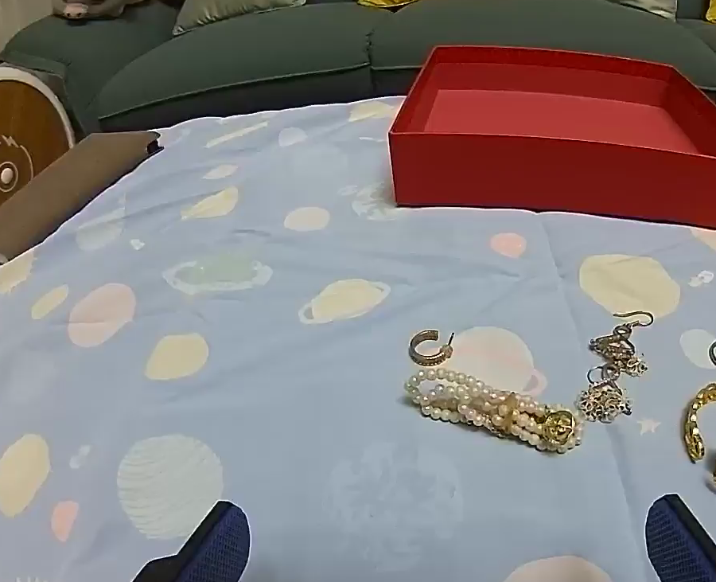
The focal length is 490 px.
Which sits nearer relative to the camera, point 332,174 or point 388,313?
point 388,313

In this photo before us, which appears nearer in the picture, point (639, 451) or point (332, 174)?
point (639, 451)

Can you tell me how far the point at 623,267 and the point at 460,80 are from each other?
0.303 metres

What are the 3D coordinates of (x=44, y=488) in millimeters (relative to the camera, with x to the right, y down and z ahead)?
(-155, 83, 188)

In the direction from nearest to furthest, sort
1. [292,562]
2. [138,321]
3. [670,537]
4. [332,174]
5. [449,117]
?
[670,537], [292,562], [138,321], [332,174], [449,117]

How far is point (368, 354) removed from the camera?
8.55 inches

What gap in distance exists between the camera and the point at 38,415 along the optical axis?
0.225 m

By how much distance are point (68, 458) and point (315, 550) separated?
0.446 feet

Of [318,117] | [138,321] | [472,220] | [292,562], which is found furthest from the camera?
[318,117]

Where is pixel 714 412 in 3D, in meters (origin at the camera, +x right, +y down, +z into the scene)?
(0.147, 0.046, 0.161)

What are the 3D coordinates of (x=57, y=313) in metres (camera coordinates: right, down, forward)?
(-0.207, 0.006, 0.292)

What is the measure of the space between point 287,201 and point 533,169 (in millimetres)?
163

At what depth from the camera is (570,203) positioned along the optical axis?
0.275 meters

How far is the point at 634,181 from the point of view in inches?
9.95

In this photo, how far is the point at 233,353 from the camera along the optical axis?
232 millimetres

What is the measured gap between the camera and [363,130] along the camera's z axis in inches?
16.17

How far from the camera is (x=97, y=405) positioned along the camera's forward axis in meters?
0.221

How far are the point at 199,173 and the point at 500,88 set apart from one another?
0.295m

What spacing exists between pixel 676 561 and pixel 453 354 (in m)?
0.139

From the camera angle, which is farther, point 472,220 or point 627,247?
point 472,220

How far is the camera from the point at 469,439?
0.176m

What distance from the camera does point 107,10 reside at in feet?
3.467

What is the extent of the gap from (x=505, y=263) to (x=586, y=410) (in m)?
0.098
